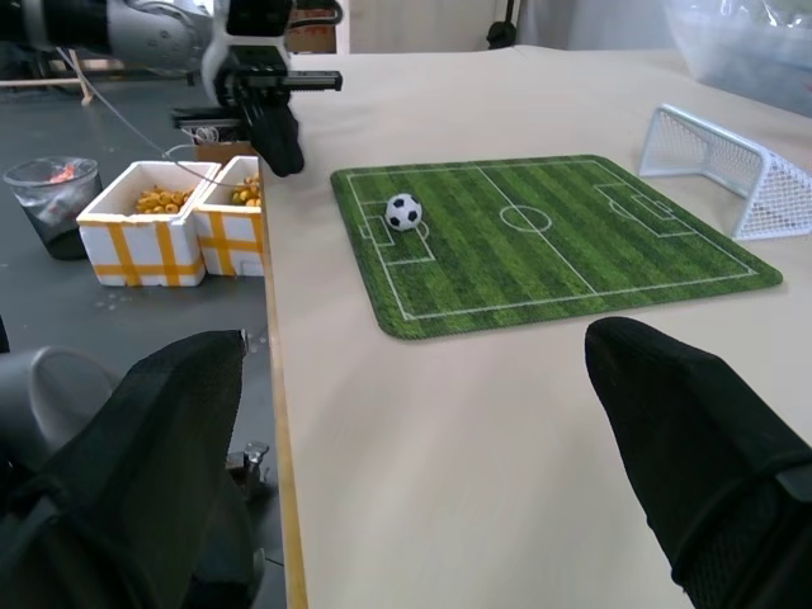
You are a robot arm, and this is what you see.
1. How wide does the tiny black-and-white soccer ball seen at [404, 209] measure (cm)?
2.2
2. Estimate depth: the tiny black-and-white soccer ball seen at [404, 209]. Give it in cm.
29.9
